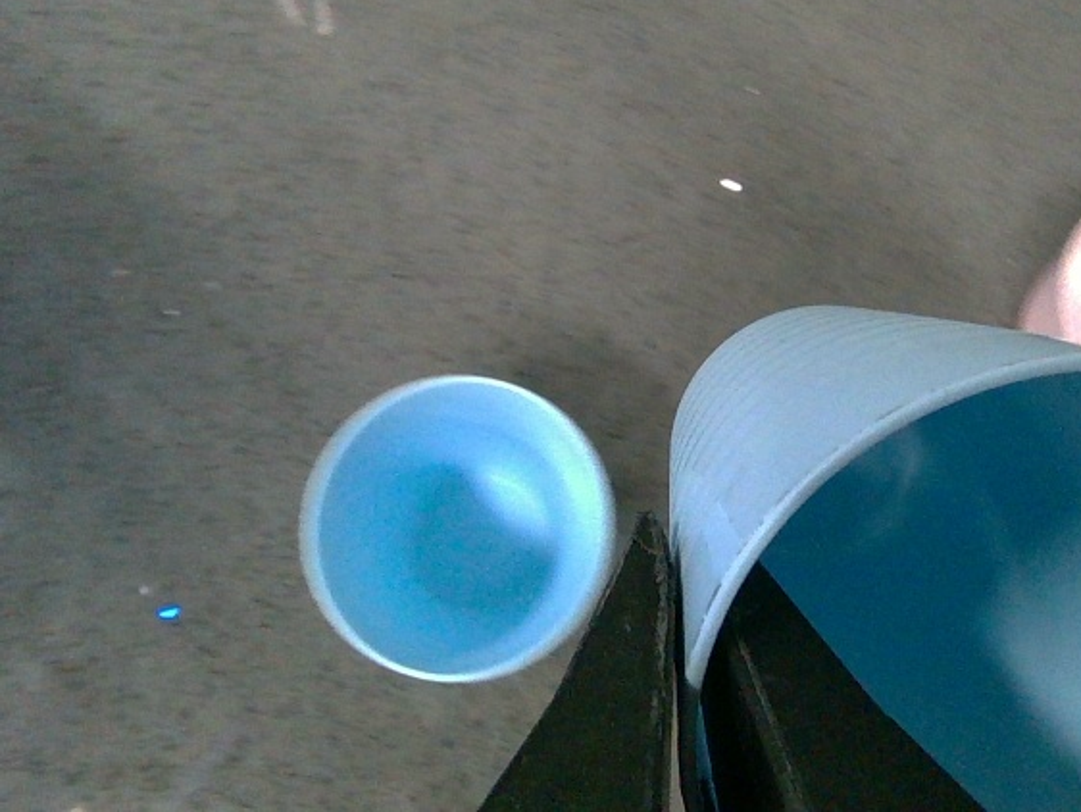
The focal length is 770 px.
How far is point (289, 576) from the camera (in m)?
0.258
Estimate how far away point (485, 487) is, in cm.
27.1
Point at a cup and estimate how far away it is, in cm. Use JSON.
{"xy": [458, 522], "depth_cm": 26.8}
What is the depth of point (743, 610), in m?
0.078
